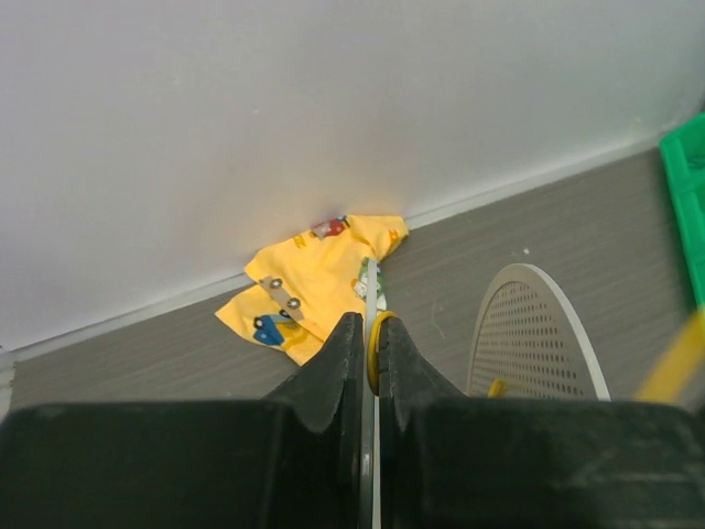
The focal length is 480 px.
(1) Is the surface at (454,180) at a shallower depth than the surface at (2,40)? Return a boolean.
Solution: false
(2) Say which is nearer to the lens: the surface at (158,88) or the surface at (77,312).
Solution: the surface at (158,88)
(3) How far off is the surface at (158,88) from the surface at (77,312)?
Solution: about 356 millimeters
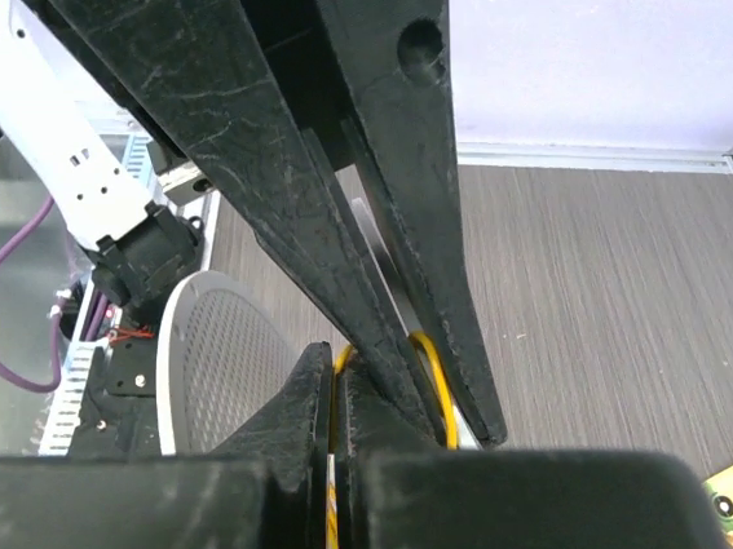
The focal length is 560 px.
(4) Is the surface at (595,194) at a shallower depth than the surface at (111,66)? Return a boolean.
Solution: false
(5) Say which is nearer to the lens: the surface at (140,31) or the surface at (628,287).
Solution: the surface at (140,31)
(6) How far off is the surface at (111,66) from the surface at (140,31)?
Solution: about 6 millimeters
